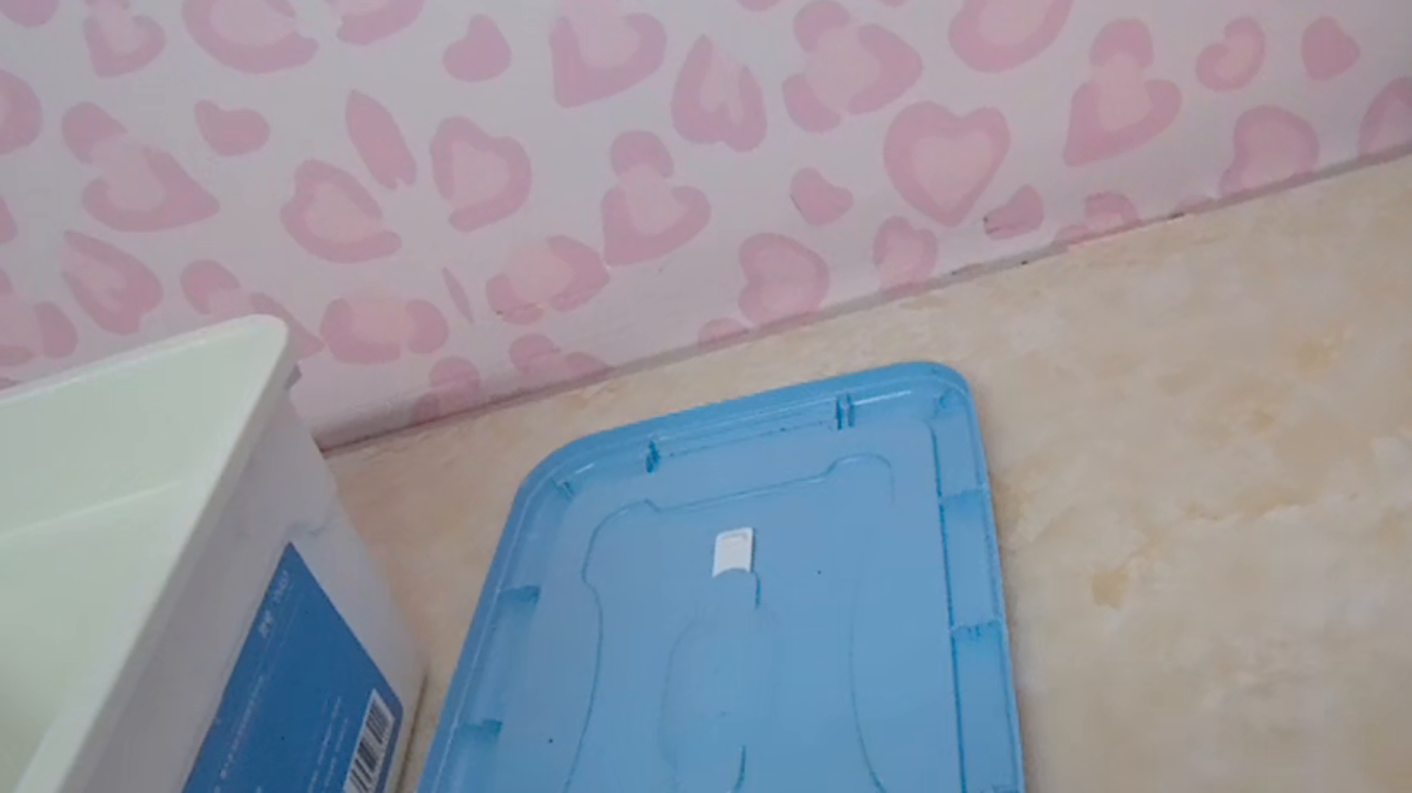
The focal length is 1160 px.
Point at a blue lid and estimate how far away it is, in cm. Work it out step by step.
Position in the image: (728, 683)
Edges: (412, 788), (1015, 720)
Size in pixels = √((1015 − 412)² + (788 − 720)²) = 607 px
Actual size ≈ 25.0 cm
Depth = focal length × actual size / size in pixels = 1160 × 25.0 / 607 = 47.8 cm
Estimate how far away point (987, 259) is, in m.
0.714
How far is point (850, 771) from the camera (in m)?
0.438
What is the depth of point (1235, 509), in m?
0.492
